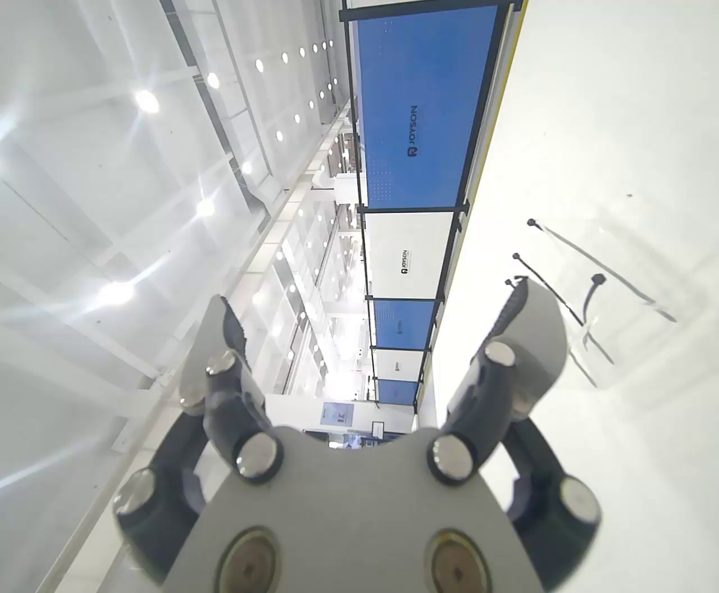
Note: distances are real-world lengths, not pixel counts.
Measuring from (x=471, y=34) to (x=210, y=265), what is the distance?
3581mm

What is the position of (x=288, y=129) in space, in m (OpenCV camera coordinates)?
(-1.644, -2.770, 4.628)

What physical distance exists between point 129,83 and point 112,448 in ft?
11.492

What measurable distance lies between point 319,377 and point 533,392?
234.61 inches

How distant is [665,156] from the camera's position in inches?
5.51

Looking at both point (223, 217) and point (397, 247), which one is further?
point (223, 217)

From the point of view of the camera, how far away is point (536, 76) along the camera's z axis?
28.2 cm

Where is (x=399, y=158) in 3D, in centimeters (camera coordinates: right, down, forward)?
(16.1, -87.8, 182.4)

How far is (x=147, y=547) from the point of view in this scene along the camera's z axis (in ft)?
0.176

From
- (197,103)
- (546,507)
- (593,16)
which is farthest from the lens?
(197,103)

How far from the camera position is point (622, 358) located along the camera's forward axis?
0.549ft

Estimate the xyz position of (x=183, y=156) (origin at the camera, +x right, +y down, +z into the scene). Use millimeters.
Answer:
(-2251, -1420, 2918)

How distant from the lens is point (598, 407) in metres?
0.188

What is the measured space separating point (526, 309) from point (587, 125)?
0.218 meters

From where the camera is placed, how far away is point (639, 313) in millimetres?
155

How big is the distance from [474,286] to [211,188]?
12.671 feet

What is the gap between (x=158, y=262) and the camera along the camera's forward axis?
273.8cm

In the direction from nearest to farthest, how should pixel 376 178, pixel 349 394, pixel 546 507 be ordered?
pixel 546 507 < pixel 376 178 < pixel 349 394

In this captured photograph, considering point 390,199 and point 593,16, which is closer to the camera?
point 593,16

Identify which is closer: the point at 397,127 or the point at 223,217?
the point at 397,127

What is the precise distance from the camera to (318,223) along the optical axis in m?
5.088

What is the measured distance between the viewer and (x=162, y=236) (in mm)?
2760

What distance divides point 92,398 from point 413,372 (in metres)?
3.548
